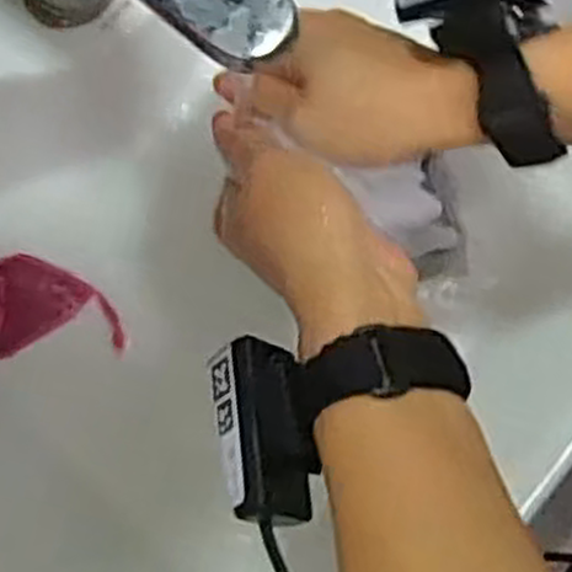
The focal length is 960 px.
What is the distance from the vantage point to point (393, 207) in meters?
0.43

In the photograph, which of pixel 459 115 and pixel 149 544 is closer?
pixel 459 115

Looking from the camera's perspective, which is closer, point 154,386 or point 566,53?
point 566,53

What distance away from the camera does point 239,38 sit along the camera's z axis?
330 millimetres

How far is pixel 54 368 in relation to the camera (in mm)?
528

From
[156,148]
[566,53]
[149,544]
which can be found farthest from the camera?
[156,148]

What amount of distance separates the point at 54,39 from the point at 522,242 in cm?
28.3

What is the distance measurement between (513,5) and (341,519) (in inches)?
7.98

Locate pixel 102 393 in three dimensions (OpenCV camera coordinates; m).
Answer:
(-0.102, 0.059, 0.534)

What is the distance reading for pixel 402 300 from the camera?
380 millimetres

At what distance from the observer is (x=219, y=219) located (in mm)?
420

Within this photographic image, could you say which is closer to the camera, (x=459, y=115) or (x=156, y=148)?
(x=459, y=115)

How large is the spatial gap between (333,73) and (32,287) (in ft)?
0.75

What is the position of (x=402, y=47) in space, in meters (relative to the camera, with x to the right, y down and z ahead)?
(0.050, -0.103, 0.411)

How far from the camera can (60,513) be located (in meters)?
0.49

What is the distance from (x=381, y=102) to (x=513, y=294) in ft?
0.58

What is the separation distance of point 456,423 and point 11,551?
0.745ft

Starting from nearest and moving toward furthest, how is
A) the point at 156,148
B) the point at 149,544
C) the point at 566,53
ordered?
the point at 566,53, the point at 149,544, the point at 156,148

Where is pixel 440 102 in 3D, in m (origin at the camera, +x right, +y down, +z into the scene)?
(0.064, -0.076, 0.396)

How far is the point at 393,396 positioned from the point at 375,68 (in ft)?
0.46

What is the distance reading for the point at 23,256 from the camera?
1.767 feet

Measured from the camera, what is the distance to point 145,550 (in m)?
0.51

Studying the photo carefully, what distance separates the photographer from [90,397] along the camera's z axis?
53.1 cm
